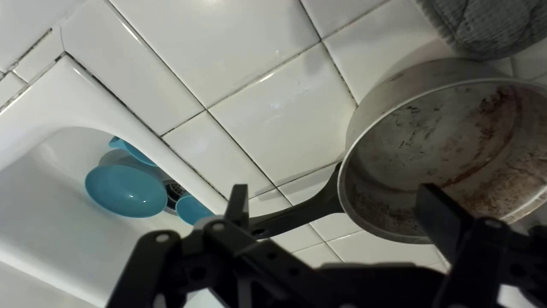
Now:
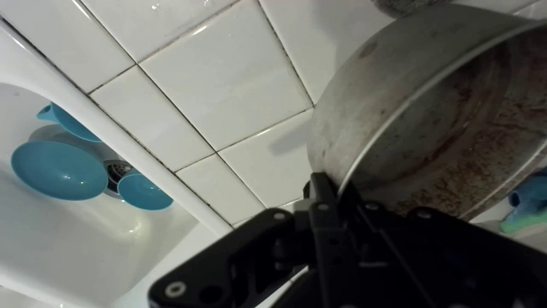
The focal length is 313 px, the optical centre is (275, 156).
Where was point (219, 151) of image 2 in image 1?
[279, 186]
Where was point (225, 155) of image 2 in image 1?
[285, 190]
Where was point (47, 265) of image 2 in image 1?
[113, 278]
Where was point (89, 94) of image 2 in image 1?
[161, 136]
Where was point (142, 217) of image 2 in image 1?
hidden
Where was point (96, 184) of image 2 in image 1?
[156, 203]
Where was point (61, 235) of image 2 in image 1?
[124, 248]
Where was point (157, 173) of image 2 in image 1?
[218, 205]
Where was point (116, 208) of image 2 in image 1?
[172, 224]
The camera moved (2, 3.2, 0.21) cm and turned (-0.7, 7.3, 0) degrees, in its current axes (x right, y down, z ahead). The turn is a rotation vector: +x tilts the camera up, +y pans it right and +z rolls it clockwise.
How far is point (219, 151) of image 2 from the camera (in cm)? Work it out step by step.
Same point in image 1: (279, 186)
Lens distortion: small
Corrected for the turn = (279, 186) rotated by (0.7, -7.3, 0) degrees = (239, 182)
Disparity in y = 182 - 151 = 31 px
Pixels from centre = 182 - 156 = 26 px
Depth = (focal length * move down - pixels from centre * move ahead) / disparity = (313 * 3.2 - 26 * 0.21) / 31 = (1001.6 - 5.46) / 31 = 996.14 / 31 = 32.1 cm
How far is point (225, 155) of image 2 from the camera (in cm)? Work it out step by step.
Same point in image 1: (285, 190)
Lens distortion: small
Corrected for the turn = (285, 190) rotated by (0.7, -7.3, 0) degrees = (245, 186)
Disparity in y = 186 - 155 = 31 px
Pixels from centre = 186 - 156 = 30 px
Depth = (focal length * move down - pixels from centre * move ahead) / disparity = (313 * 3.2 - 30 * 0.21) / 31 = (1001.6 - 6.3) / 31 = 995.3 / 31 = 32.1 cm
